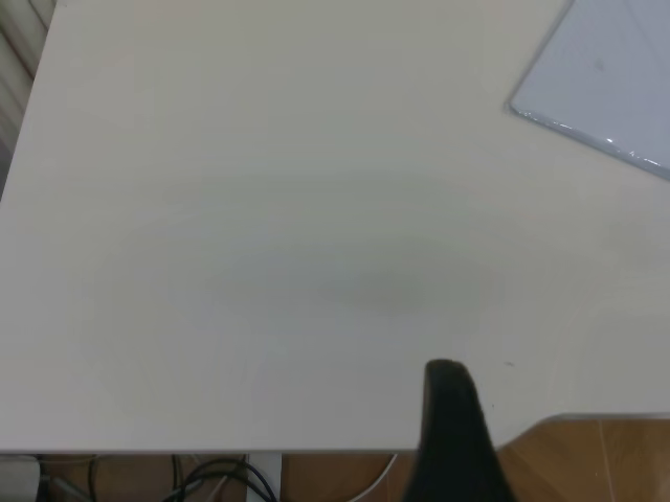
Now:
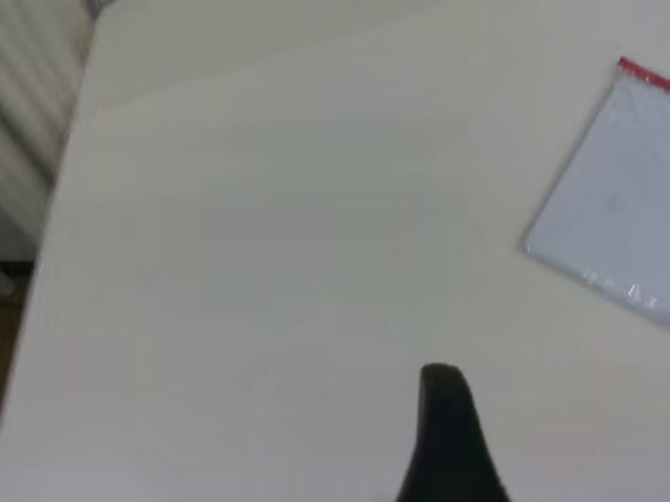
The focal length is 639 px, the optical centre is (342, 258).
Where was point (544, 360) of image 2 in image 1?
[528, 210]
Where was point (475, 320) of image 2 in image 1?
[458, 177]
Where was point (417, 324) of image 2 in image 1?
[399, 183]
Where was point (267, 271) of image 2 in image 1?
[247, 139]
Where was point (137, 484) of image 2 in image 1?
[114, 333]
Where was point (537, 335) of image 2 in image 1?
[520, 188]
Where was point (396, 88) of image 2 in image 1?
out of view
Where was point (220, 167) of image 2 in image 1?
[198, 47]
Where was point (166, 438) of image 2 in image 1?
[145, 291]
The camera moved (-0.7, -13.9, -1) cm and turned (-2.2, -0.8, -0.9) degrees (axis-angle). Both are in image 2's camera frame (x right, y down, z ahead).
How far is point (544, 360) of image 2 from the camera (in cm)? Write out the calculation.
In image 1: (528, 210)
Lens distortion: small
Without the rotation = (528, 210) rotated by (2.2, 0.8, 0.9) degrees = (539, 188)
Shift in y = 188 - 360 = -172 px
Pixels from centre = 188 - 258 = -70 px
Depth = (focal length * move down - pixels from centre * move ahead) / shift = (639 * (-13.9) - (-70) * (-1)) / (-172) = (-8882.1 - 70) / (-172) = -8952.1 / (-172) = 52.0 cm
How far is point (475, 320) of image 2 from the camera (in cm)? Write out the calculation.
In image 1: (458, 177)
Lens distortion: small
Without the rotation = (458, 177) rotated by (2.2, 0.8, 0.9) degrees = (469, 154)
Shift in y = 154 - 320 = -166 px
Pixels from centre = 154 - 258 = -104 px
Depth = (focal length * move down - pixels from centre * move ahead) / shift = (639 * (-13.9) - (-104) * (-1)) / (-166) = (-8882.1 - 104) / (-166) = -8986.1 / (-166) = 54.1 cm
